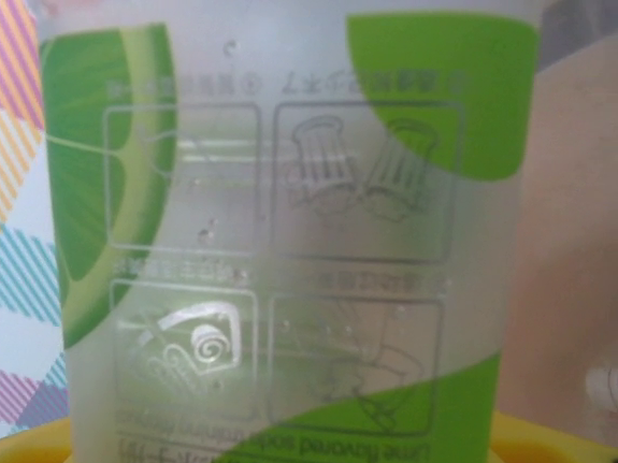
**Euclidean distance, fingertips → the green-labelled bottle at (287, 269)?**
The gap is 5.2 centimetres.

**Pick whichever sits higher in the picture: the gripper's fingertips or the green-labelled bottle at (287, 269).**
In the picture, the green-labelled bottle at (287, 269) appears higher than the gripper's fingertips.

